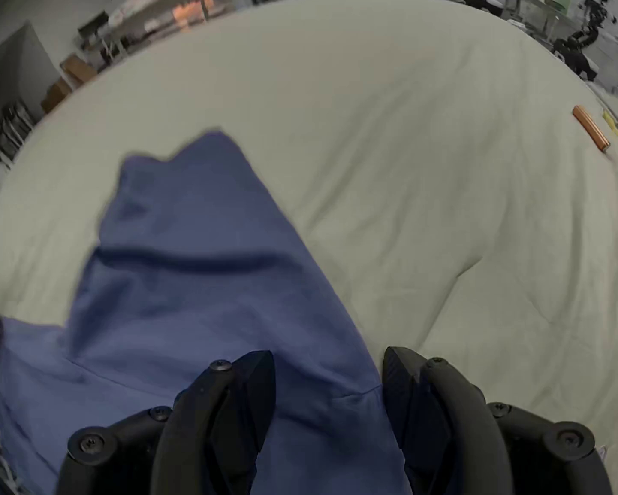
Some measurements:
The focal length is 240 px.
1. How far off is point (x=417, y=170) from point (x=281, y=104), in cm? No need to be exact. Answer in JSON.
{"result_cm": 13}
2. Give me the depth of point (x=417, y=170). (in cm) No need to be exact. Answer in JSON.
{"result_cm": 14}
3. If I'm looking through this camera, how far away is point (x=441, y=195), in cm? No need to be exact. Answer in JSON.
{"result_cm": 13}
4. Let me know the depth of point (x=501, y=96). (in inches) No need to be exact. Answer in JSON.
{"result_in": 7}
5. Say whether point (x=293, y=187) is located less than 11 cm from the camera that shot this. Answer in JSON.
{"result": false}
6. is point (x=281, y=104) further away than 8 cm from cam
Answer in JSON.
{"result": true}
